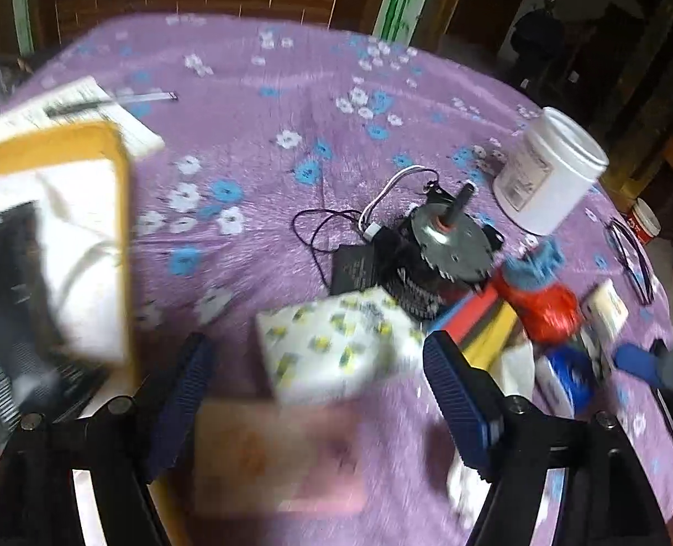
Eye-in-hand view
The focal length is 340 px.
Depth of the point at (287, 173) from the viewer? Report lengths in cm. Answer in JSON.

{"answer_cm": 25.8}

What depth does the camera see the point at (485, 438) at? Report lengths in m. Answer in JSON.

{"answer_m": 0.069}

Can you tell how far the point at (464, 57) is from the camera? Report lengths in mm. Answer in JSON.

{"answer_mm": 3147}

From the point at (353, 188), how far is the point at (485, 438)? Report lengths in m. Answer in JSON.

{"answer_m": 0.225}

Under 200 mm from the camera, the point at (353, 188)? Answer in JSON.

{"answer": false}

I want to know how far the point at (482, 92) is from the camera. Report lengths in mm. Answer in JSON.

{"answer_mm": 496}

